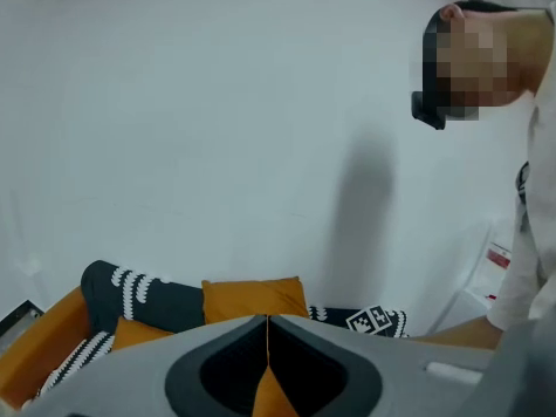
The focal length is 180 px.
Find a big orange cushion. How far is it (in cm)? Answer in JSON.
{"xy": [253, 299], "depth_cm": 55.4}
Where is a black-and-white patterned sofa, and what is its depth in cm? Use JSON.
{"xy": [145, 296], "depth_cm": 60.1}
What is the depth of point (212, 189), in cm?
55.5
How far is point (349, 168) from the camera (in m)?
0.546
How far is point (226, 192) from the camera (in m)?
0.561
